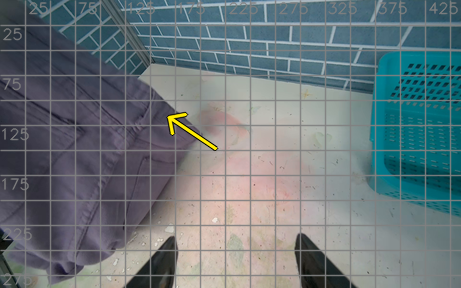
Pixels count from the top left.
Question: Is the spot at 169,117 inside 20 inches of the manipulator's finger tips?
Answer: yep

